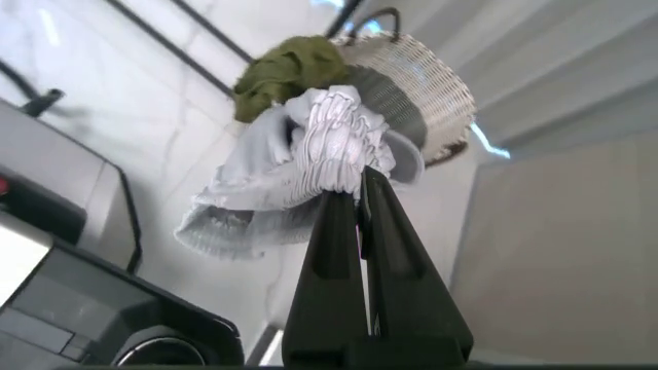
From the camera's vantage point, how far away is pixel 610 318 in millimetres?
816

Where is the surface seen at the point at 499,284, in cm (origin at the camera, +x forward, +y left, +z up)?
(109.0, -57.3, -32.2)

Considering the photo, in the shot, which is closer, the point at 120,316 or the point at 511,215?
the point at 120,316

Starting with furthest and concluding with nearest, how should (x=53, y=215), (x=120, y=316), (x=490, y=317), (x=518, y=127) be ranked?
(x=518, y=127), (x=490, y=317), (x=53, y=215), (x=120, y=316)

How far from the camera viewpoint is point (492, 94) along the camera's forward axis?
1.290m

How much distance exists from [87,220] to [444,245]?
113.2 centimetres

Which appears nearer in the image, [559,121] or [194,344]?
[194,344]

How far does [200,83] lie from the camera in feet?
3.236

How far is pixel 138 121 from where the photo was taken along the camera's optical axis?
34.73 inches

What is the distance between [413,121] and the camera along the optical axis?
0.971 m

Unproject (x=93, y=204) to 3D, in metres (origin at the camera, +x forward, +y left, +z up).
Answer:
(0.579, 0.407, -0.030)

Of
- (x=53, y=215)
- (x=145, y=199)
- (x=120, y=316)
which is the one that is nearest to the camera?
(x=120, y=316)

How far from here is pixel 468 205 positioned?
140.4 cm

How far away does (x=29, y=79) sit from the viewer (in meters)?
0.787

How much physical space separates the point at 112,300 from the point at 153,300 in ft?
0.121

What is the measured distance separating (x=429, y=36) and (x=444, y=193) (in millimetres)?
612

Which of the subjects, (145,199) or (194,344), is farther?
(145,199)

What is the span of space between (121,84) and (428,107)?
83.5 centimetres

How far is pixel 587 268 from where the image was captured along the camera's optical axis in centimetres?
92.0

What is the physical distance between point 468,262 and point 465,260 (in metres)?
0.016

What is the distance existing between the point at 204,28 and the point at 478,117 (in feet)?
3.767

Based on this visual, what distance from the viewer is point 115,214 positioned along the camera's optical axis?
0.594m

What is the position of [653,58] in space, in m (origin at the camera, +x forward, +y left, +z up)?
(0.999, -0.999, 0.392)
